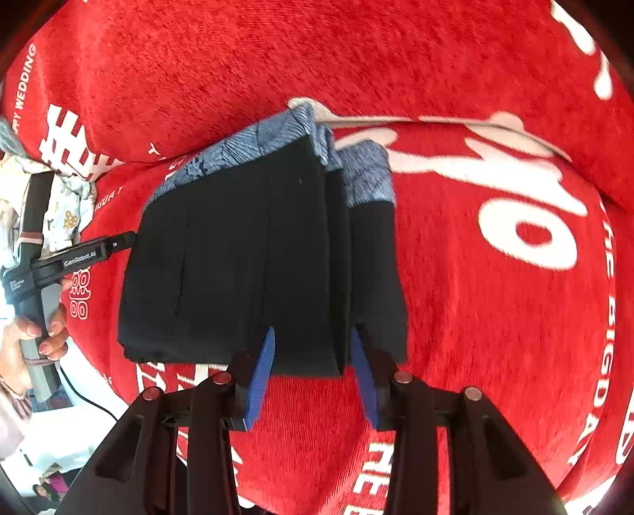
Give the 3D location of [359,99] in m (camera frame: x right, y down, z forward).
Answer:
(0.041, -0.147, 0.173)

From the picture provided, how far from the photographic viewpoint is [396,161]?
201mm

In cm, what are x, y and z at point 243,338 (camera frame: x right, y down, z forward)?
(-5.4, 5.5, 17.7)

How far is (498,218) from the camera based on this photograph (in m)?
0.16

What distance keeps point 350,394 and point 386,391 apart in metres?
0.11

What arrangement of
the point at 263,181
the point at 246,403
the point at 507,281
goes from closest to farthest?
the point at 246,403, the point at 507,281, the point at 263,181

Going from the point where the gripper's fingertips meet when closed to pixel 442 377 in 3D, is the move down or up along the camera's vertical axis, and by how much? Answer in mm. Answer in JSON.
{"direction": "down", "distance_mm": 48}

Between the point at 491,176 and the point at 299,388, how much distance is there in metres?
0.26

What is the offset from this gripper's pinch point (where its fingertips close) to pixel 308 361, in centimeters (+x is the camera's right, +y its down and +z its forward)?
(-0.4, 2.8, 2.7)

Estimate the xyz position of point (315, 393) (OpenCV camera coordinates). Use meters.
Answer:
(0.002, 0.103, 0.177)

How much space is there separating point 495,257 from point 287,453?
25.1cm

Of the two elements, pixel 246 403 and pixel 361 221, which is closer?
pixel 246 403

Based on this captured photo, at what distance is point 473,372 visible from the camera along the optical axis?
14.4 centimetres

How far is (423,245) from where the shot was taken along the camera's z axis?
0.18m

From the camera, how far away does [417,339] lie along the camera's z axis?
16.5 centimetres

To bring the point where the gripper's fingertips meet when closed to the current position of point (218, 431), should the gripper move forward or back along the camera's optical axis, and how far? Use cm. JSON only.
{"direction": "back", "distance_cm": 7.6}

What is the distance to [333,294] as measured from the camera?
16.3 centimetres

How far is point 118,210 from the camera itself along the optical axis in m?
0.36

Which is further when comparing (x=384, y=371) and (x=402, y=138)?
(x=402, y=138)

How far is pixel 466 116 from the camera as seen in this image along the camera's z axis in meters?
0.15

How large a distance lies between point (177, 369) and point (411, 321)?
0.27 metres

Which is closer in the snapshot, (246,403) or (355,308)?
(246,403)

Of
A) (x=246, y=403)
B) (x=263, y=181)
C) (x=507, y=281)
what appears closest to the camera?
(x=246, y=403)

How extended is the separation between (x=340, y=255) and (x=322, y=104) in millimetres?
145

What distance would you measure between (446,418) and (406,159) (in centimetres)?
20.8

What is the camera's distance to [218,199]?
214 mm

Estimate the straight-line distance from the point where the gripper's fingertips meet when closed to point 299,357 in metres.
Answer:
0.04
